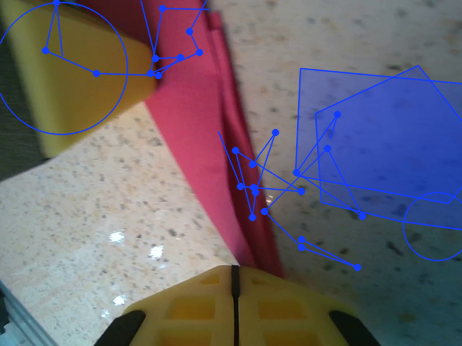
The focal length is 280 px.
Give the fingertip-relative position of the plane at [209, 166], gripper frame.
I'd say 0.009 meters to the left, 0.035 meters up and 0.015 meters forward.
